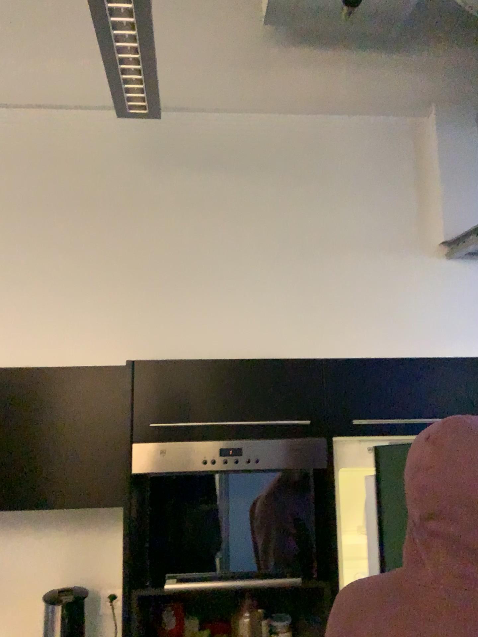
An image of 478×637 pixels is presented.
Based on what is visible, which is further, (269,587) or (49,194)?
(49,194)

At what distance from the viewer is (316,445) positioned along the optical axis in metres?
1.52

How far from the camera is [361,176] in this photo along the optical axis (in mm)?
2311

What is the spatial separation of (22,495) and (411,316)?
63.4 inches

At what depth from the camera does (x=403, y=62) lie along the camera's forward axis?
2387 millimetres

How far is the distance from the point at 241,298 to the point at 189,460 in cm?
84

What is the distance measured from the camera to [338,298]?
2.21 meters

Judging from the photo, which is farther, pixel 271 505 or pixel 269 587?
pixel 271 505

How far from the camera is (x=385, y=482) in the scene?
3.60 feet

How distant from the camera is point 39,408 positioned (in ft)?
5.59

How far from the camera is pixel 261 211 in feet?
7.38

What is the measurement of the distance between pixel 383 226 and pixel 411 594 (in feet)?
5.52

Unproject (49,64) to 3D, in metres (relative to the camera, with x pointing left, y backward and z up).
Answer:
(0.79, -2.24, 1.04)

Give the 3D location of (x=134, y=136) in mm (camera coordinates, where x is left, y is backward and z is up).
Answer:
(436, -2236, 736)

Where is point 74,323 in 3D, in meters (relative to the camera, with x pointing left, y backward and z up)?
(0.64, -2.10, -0.05)

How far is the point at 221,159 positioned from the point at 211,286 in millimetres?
556

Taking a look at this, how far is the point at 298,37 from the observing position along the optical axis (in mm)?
2238

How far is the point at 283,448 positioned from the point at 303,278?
2.89 ft

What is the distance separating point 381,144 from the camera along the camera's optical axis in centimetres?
234

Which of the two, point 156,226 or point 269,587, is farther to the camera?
point 156,226

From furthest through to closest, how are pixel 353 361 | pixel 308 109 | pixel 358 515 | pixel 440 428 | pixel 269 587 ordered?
pixel 308 109, pixel 269 587, pixel 353 361, pixel 358 515, pixel 440 428

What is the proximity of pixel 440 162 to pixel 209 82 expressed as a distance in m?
1.06

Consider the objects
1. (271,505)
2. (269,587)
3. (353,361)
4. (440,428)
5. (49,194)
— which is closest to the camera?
(440,428)
